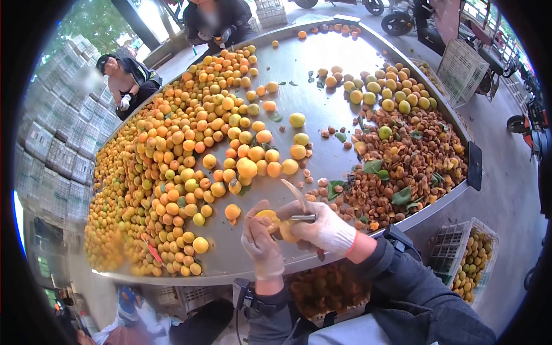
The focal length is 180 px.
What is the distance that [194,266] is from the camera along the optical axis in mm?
431

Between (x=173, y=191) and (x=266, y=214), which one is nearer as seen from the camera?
(x=266, y=214)

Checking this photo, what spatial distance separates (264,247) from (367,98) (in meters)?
0.54

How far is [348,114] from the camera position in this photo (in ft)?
1.75

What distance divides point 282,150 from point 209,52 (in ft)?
3.88

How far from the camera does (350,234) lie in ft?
0.86

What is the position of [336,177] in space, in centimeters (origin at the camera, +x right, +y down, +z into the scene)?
(14.1, 0.8, 46.1)

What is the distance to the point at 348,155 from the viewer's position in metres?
0.48

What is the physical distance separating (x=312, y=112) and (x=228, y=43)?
966 millimetres

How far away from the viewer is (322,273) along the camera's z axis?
1.826 ft

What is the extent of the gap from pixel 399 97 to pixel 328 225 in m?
0.54

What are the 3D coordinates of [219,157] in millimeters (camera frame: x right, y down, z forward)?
(-227, -59, 588)

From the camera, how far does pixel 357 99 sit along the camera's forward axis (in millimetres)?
508

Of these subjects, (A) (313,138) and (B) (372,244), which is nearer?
(B) (372,244)

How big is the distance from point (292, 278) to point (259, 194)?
1.246ft

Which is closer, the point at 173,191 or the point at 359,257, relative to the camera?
the point at 359,257

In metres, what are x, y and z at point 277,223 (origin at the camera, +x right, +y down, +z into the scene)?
(-0.011, 0.085, 0.296)

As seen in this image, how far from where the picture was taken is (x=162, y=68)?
2141 mm

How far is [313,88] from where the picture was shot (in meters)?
0.59

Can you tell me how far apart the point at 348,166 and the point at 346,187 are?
64mm

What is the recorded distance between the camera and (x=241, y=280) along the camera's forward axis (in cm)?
29.9
